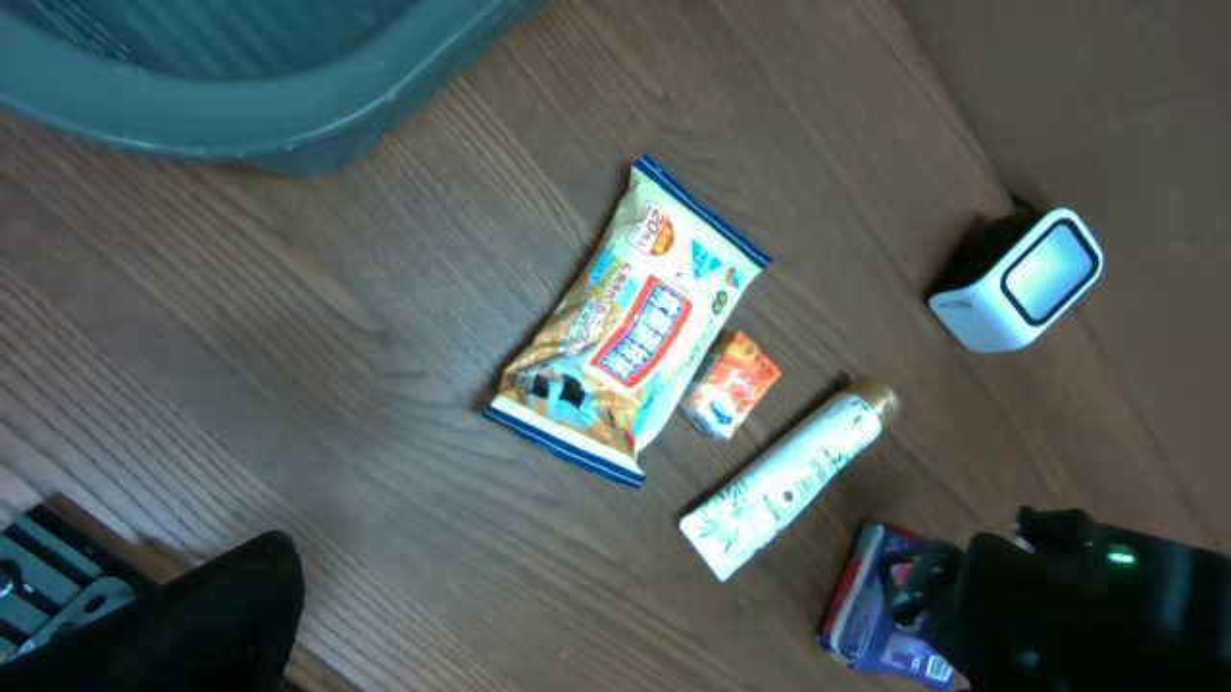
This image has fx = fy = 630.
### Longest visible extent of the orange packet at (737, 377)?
7.9 cm.

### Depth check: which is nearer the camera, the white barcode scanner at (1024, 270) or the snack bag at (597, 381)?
The snack bag.

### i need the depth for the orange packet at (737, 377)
49.7 cm.

